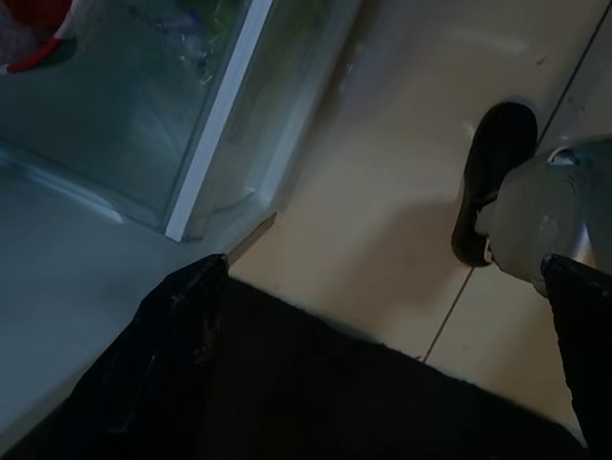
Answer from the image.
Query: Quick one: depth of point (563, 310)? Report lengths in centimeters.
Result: I'd estimate 9.9 cm.
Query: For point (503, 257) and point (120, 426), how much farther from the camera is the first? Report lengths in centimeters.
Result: Point (503, 257) is farther by 31.0 cm.
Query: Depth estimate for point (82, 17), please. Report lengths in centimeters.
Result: Around 19.7 cm.
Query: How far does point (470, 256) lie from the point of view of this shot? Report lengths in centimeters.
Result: Roughly 55.8 cm from the viewpoint.
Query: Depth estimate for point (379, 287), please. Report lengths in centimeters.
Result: 59.8 cm, roughly.
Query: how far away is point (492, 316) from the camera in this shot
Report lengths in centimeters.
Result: Somewhere near 59.4 cm.
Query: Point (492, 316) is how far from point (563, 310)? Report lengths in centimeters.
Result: 52.8 cm or so.
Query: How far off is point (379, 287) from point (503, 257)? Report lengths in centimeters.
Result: I'd say 23.1 cm.
